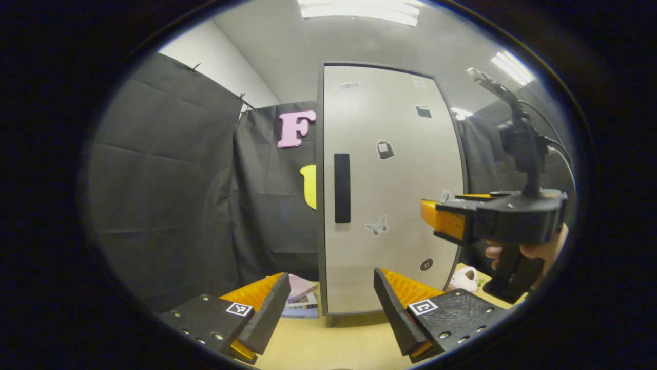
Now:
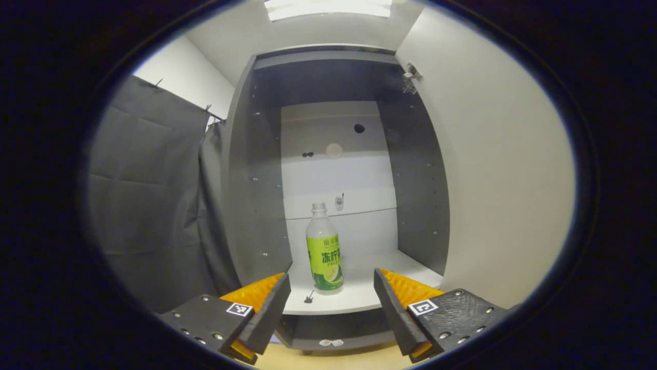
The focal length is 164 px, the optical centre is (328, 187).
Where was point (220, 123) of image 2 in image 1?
[254, 111]
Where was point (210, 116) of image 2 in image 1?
[244, 104]
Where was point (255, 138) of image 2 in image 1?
hidden
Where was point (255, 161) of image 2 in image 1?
hidden
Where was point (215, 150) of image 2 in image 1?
[250, 136]
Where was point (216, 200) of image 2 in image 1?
[251, 181]
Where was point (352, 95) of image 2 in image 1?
hidden
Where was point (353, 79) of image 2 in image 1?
hidden
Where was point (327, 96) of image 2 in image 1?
hidden
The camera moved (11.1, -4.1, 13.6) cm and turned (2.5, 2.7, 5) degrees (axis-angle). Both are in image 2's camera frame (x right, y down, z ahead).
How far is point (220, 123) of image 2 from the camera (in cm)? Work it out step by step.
Same point in image 1: (254, 111)
Lens distortion: too large to triangulate
Depth ~ 93.9 cm
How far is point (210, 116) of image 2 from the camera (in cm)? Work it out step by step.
Same point in image 1: (244, 104)
Lens distortion: too large to triangulate
Depth ~ 95.4 cm
